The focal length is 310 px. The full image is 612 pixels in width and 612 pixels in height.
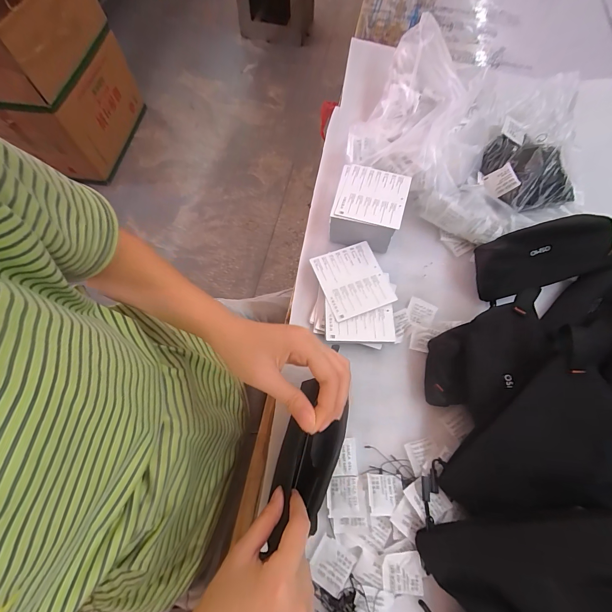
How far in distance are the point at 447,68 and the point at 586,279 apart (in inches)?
15.65

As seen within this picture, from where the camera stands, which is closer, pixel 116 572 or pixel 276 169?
pixel 116 572

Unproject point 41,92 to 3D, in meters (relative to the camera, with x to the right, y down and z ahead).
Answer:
(-0.916, -0.740, 1.071)

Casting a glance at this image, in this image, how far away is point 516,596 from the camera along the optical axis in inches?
10.53

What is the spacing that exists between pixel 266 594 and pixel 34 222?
0.994 feet

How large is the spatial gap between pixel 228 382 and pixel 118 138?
5.534 ft

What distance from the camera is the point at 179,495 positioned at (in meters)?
0.31

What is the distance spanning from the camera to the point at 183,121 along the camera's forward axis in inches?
69.83

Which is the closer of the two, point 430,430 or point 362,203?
point 430,430

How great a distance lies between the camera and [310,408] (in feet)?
0.80

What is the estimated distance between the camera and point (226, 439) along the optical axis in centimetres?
37.2

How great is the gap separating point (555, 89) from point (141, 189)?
1.67 metres

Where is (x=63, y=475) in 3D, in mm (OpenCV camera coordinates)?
(-162, 114, 207)

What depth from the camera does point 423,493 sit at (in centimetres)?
33.6

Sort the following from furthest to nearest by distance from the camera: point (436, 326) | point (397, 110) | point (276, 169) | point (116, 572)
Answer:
point (276, 169), point (397, 110), point (436, 326), point (116, 572)

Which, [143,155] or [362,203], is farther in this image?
[143,155]

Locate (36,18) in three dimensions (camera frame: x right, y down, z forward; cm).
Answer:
(-88.3, -94.2, 101.1)

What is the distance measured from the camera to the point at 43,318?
0.20 m

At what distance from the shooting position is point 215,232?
1.40 meters

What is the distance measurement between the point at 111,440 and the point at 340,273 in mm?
313

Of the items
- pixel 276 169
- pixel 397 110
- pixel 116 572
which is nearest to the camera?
pixel 116 572

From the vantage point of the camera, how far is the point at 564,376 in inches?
12.27

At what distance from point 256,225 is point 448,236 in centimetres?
109.7
